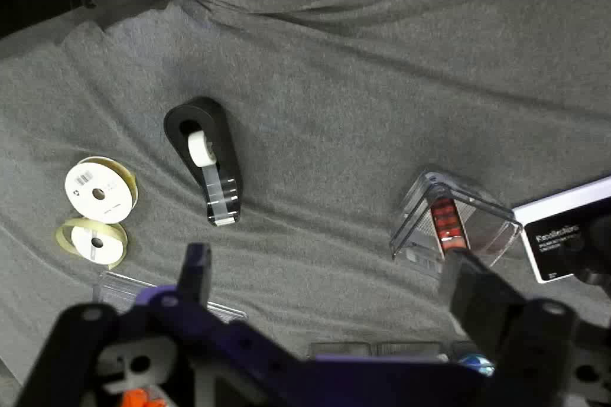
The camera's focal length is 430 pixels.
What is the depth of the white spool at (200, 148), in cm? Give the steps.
Actual size: about 4.2 cm
Edge pixels: (195, 132), (206, 166)
Size in the image = sqrt((206 - 195)^2 + (166 - 132)^2) = 36 px
Distance from the camera = focal length * actual size / size in the image = 430 * 4.2 / 36 = 50.2 cm
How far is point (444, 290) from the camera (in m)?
0.162
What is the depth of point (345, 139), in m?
0.532
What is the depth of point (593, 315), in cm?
62.4
